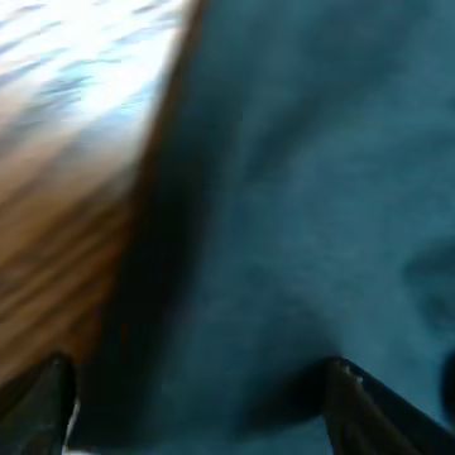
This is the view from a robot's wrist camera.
Q: How far left or right, up or down, and forward or back must the fingertips move to reach the dark fabric located at column 374, row 226?
A. 2 in to the left, 1 in down, 1 in forward
B. 2 in to the left, 1 in up, 1 in forward
C. 2 in to the right, 1 in down, 1 in forward
D. 2 in to the right, 1 in up, 1 in forward
A: D
